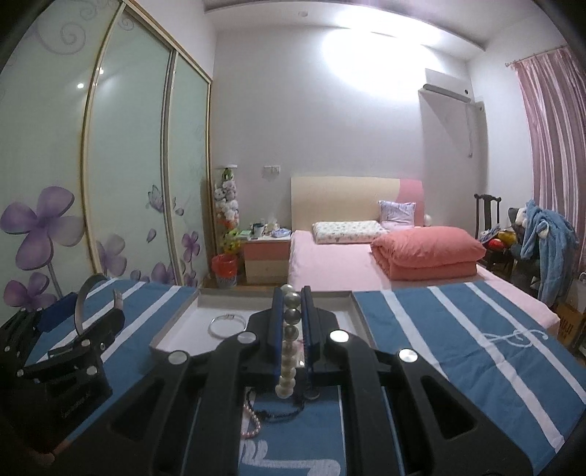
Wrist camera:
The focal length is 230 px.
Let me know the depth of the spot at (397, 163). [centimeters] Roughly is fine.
221 cm

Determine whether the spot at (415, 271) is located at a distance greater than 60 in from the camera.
no

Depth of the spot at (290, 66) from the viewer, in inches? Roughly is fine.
79 in

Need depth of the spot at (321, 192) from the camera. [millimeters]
2254 mm

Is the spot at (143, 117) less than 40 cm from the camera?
no

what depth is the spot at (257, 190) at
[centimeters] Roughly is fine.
233 cm

